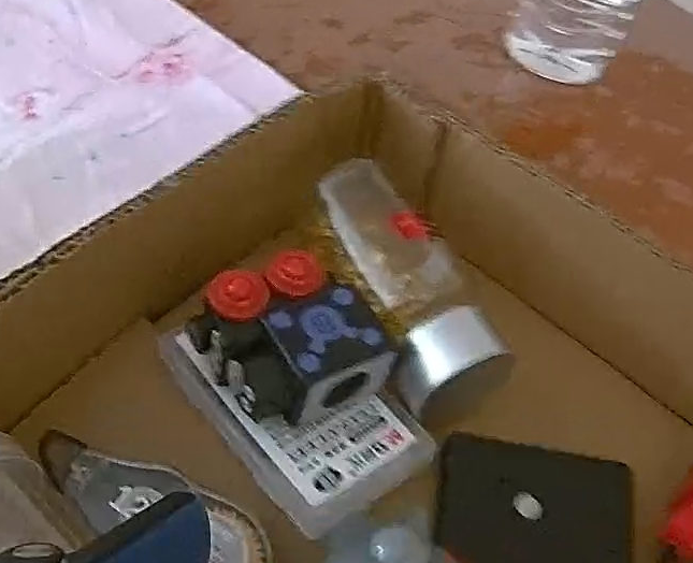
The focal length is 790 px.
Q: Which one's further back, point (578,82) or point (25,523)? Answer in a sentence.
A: Of point (578,82) and point (25,523), the one sitting further away is point (578,82).
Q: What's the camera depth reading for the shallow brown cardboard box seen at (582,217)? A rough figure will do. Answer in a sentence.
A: Seen from the camera, the shallow brown cardboard box seen at (582,217) lies at a depth of 28 centimetres.
